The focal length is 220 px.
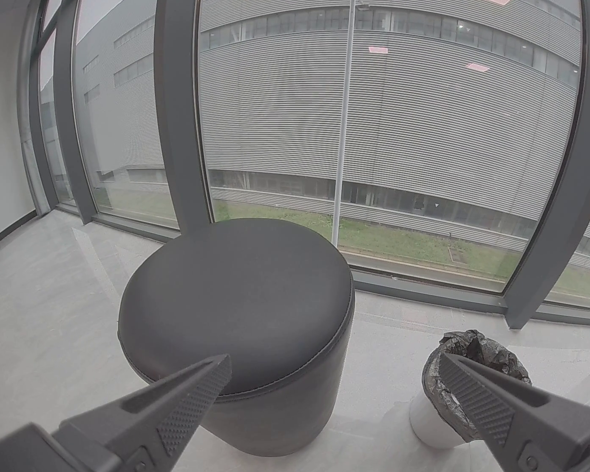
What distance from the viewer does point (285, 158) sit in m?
0.79

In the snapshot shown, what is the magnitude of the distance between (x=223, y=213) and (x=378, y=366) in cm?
88.4

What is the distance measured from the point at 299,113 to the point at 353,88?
0.20 meters

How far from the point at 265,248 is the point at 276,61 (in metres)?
0.69

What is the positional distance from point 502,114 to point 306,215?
0.77 meters

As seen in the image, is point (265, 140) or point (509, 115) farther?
point (265, 140)

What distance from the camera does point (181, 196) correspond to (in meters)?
0.90

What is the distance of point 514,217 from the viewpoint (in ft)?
1.76

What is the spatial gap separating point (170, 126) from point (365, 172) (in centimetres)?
74.8

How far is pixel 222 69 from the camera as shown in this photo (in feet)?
2.37

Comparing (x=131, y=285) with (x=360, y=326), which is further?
(x=360, y=326)

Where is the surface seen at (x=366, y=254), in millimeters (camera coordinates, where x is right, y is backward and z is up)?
(282, -841, -73)

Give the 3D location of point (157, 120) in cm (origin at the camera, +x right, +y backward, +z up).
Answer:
(-54.5, -75.2, 44.7)

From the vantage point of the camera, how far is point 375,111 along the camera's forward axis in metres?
0.60

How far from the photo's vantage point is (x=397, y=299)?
0.77 metres

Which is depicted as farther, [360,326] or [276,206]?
[276,206]

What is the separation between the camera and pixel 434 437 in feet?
1.01

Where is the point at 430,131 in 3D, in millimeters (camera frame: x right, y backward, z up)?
(403, -561, 331)

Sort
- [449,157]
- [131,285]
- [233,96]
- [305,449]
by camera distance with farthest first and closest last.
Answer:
[233,96] → [449,157] → [305,449] → [131,285]

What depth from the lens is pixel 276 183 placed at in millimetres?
850

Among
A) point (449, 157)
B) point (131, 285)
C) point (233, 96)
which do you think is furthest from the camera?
point (233, 96)

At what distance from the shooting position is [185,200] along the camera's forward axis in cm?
92.1

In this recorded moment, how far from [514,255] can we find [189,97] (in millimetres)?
1420
